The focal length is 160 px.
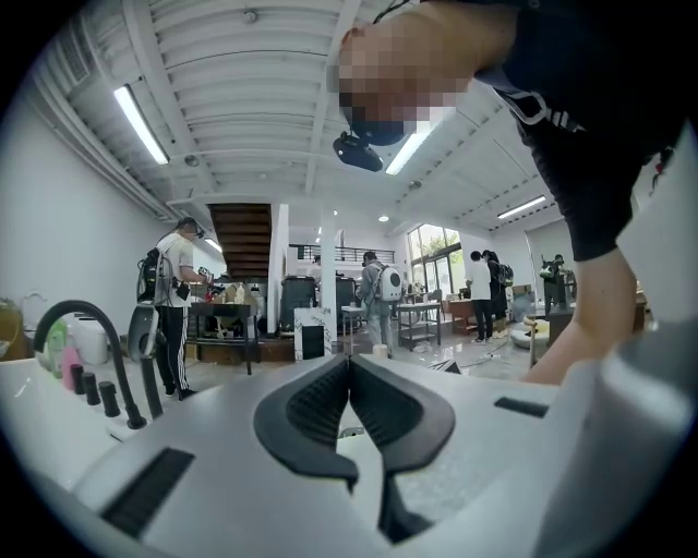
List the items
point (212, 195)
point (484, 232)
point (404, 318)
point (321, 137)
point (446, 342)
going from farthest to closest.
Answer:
1. point (484, 232)
2. point (404, 318)
3. point (446, 342)
4. point (212, 195)
5. point (321, 137)

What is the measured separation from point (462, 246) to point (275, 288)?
518.1 cm

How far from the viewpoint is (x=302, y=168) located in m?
2.172

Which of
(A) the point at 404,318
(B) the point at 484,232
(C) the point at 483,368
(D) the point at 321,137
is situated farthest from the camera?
(B) the point at 484,232

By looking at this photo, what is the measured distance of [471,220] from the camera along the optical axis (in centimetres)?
340.2

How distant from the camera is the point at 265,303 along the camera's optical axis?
9.328 ft

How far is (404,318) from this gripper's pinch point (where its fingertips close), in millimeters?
3334

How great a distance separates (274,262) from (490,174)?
4033 mm

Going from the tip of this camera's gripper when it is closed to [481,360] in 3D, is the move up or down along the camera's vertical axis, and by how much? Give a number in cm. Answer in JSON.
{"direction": "down", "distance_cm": 106.3}

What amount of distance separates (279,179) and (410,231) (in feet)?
12.927

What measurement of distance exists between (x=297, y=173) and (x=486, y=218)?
15.005 ft

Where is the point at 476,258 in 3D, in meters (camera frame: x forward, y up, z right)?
(2.556, 0.299, 2.277)

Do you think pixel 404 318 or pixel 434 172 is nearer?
pixel 434 172

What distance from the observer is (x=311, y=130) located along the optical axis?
1558 millimetres

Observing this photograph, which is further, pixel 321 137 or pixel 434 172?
pixel 434 172

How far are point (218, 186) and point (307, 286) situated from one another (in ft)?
7.604

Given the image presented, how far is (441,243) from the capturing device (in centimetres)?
446.1

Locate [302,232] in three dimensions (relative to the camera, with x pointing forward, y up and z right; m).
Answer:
(4.906, 1.324, -1.470)

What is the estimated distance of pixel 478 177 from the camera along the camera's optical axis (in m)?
2.203

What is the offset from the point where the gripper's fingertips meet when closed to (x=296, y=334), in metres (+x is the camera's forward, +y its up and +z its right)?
(1.757, -0.656, -0.658)

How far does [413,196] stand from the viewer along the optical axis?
2.768 m

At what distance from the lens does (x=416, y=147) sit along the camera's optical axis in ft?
4.956

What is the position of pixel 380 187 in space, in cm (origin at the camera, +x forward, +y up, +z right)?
(273.7, 157.4, 53.7)

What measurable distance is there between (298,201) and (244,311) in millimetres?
1943

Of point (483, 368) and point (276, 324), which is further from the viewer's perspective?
point (276, 324)

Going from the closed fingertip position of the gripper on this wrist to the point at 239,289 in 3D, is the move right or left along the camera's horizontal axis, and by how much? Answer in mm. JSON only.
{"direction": "left", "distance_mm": 1555}

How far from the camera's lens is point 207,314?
1588mm
